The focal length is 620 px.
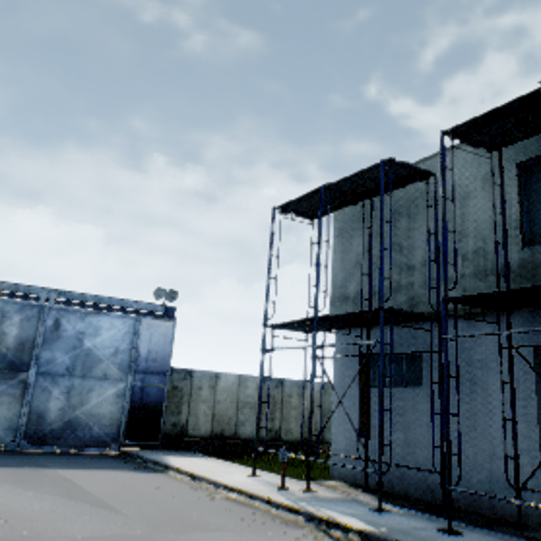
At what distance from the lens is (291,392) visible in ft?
106

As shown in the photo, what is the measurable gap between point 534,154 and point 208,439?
19905 mm

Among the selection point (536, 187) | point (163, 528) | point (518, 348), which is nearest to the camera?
point (163, 528)

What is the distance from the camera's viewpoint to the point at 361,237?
877 inches

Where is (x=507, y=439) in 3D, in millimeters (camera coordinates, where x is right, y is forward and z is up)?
(5822, 16076, -4009)

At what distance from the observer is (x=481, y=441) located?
16.8 meters

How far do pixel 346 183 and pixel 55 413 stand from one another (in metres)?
15.6

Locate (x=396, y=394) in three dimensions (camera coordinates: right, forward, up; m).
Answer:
(3.86, 19.82, -3.64)

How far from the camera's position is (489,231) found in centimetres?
1708

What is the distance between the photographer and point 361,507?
16066mm

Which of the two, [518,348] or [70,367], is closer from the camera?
[518,348]

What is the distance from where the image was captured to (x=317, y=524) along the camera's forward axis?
14.2 m

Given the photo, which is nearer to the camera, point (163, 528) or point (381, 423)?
point (163, 528)

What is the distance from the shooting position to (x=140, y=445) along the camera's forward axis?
27922 mm

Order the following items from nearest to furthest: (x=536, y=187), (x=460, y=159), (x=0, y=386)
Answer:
1. (x=536, y=187)
2. (x=460, y=159)
3. (x=0, y=386)

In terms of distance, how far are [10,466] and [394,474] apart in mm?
11702

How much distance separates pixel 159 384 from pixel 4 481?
11.8 metres

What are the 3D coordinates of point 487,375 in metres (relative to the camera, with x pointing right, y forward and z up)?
(5.67, 16.80, -2.60)

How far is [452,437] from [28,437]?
55.2ft

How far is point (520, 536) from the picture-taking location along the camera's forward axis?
13745mm

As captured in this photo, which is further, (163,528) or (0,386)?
(0,386)

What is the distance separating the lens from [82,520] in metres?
12.9

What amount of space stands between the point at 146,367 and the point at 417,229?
47.5 feet
